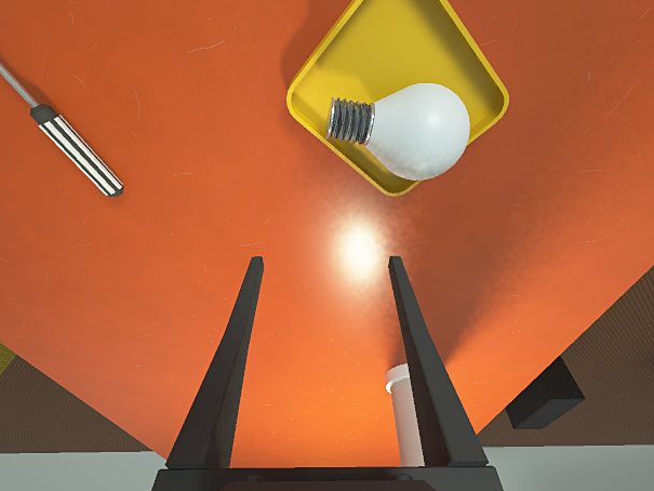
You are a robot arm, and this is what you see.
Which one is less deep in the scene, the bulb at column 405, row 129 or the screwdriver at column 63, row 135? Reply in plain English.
The bulb is closest.
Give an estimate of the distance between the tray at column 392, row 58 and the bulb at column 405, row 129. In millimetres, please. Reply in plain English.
57 millimeters
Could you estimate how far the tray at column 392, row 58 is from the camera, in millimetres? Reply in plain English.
That's 196 millimeters.
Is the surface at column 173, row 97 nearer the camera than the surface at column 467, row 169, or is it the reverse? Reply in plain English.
The closer one is the surface at column 173, row 97.
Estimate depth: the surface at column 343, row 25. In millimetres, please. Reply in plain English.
Roughly 175 millimeters.
